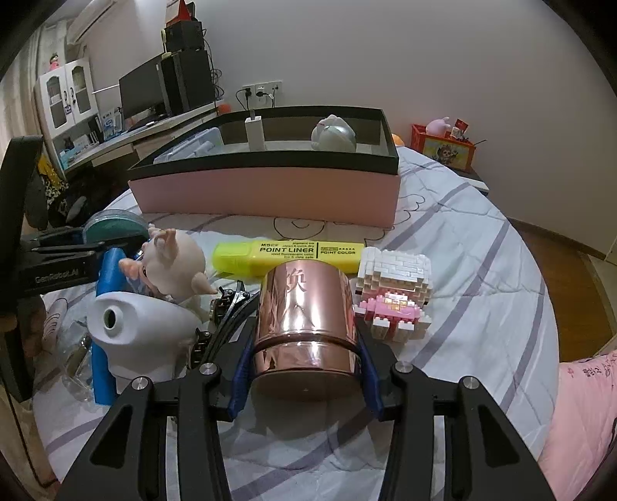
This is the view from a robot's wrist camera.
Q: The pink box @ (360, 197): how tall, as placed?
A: The pink box @ (360, 197) rises 3.9 centimetres from the table.
